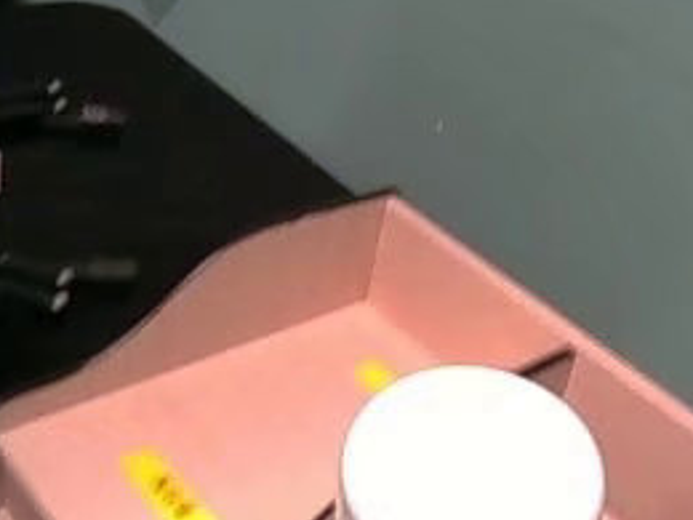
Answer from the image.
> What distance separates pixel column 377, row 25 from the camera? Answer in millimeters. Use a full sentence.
From the lens, pixel column 377, row 25 is about 674 mm away.
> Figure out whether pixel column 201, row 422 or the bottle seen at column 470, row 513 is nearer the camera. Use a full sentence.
In this photo, of the bottle seen at column 470, row 513 and pixel column 201, row 422, the one closer to the camera is the bottle seen at column 470, row 513.
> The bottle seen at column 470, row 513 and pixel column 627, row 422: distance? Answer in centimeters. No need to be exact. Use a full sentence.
The segment joining the bottle seen at column 470, row 513 and pixel column 627, row 422 has a length of 26 cm.
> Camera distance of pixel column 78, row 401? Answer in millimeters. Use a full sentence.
From the lens, pixel column 78, row 401 is about 386 mm away.
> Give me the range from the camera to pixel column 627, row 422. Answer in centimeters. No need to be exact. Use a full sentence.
The camera sees pixel column 627, row 422 at a depth of 37 cm.
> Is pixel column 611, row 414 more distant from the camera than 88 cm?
No
